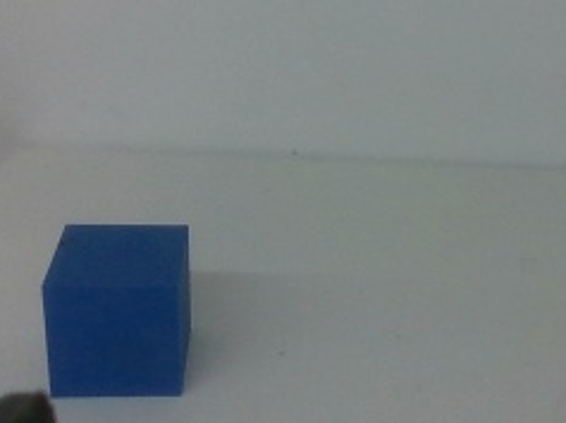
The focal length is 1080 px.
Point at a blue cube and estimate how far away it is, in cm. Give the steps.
Pixel: (118, 309)
Edges: (115, 225), (115, 395)
Size in pixels = 395 - 225 = 170 px
Real size ~ 7.1 cm
Distance from the camera = focal length * real size / size in pixels = 1080 * 7.1 / 170 = 45.1 cm
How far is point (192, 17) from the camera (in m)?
0.62
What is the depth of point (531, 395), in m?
0.45
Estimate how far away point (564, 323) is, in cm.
50.3
